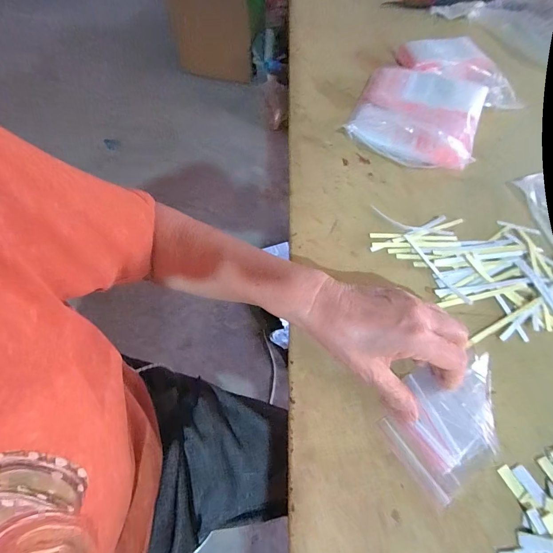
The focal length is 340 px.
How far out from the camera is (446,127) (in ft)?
1.440

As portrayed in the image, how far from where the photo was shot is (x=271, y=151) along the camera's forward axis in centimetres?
149.4

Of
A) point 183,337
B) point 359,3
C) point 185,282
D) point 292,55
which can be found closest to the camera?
point 185,282

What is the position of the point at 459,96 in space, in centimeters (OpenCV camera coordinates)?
(25.6, -25.3, 46.9)

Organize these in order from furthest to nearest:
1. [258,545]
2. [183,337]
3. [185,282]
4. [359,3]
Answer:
[183,337]
[258,545]
[359,3]
[185,282]

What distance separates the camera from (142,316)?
1089 millimetres

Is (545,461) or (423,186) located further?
(423,186)

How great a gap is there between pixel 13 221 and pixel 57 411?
0.397 feet

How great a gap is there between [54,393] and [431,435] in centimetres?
28.3

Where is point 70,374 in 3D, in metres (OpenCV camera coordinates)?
(-0.140, 0.067, 0.228)

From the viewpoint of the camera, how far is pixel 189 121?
1.711 metres

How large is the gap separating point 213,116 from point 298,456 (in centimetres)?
172.0

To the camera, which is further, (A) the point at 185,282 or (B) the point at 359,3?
(B) the point at 359,3

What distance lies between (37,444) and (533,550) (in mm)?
346

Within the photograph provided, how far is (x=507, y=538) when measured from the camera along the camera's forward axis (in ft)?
0.811

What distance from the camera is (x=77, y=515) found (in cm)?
22.3

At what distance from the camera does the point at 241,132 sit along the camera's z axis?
5.260 feet

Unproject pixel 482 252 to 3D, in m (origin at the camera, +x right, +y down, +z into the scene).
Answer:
(0.226, -0.027, 0.368)

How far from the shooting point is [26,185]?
0.649 ft

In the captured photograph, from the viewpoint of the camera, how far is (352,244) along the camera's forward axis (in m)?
0.377

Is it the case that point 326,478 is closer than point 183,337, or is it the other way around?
point 326,478

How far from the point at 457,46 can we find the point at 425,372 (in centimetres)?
52.3
